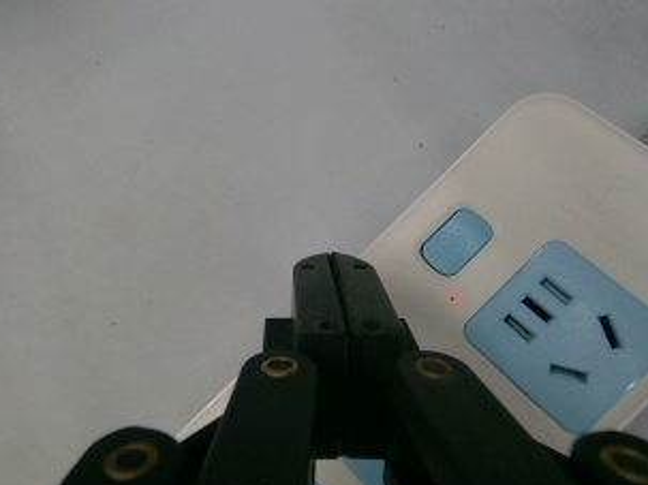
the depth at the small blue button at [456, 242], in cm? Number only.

12.0

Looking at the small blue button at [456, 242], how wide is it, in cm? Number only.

1.1

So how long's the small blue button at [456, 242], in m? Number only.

0.018

